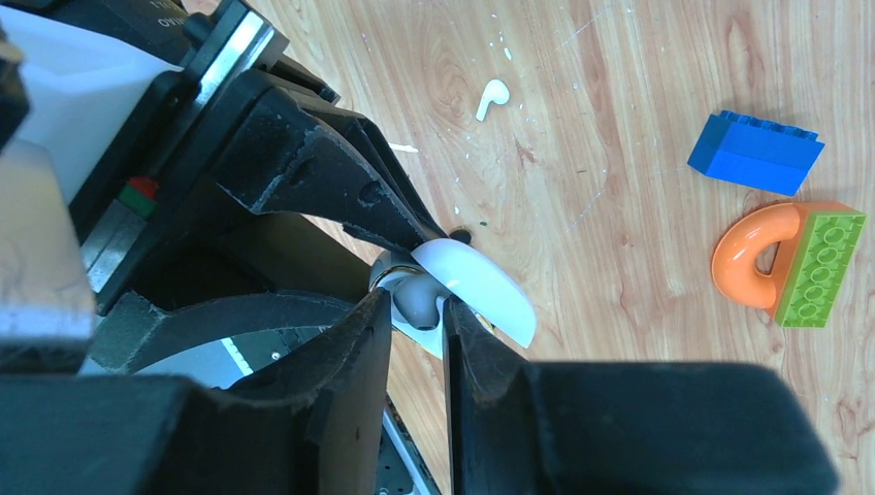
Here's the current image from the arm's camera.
Hey, is the green block at [834, 227] within 20 cm of your fingertips right now? True or false?
false
Under 20 cm from my fingertips to the blue block at [757, 154]? True or false?
false
